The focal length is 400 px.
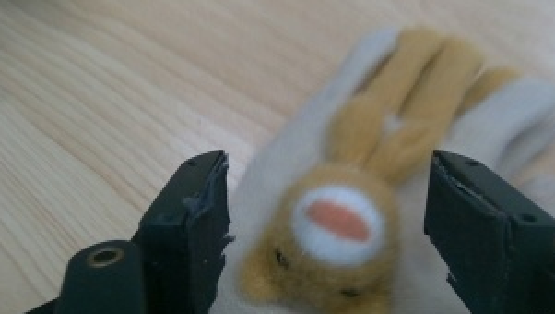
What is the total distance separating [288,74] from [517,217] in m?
0.150

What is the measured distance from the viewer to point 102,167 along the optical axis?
191mm

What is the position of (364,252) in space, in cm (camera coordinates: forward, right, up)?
(13.2, 2.9, -3.2)

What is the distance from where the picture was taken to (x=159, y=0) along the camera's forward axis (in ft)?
0.809

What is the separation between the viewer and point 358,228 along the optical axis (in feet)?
0.441

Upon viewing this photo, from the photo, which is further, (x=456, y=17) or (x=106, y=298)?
(x=456, y=17)

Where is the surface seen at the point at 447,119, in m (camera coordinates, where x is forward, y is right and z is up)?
(0.163, 0.071, 0.016)

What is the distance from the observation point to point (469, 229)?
0.079 metres

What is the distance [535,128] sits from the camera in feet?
0.537

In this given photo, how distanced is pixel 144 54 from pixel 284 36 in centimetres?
7.8

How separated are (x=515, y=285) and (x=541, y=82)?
147 mm

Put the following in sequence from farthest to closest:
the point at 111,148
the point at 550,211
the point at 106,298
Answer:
the point at 111,148
the point at 550,211
the point at 106,298

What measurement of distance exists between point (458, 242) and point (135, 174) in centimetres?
14.6

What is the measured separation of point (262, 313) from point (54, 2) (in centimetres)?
23.9

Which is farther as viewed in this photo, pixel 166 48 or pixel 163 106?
pixel 166 48

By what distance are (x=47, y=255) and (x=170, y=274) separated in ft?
0.428

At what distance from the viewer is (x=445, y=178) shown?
90 mm

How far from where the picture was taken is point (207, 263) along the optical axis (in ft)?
0.266

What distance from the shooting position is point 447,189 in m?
0.089

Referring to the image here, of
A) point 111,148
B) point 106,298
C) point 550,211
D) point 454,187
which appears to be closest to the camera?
point 106,298

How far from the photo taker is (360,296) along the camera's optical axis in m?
0.123

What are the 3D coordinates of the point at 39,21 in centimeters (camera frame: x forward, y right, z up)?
(25.3, -14.7, 8.4)

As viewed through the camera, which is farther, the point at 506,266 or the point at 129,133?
the point at 129,133
